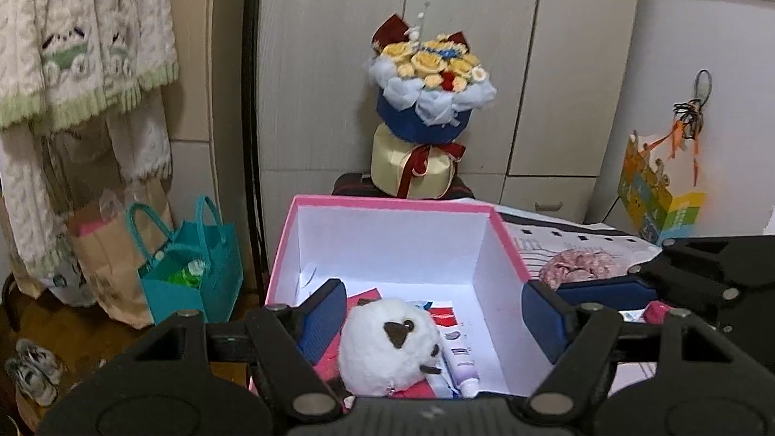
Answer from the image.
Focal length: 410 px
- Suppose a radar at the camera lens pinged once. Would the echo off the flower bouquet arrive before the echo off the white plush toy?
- no
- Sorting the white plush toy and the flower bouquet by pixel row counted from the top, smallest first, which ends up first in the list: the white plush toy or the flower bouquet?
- the flower bouquet
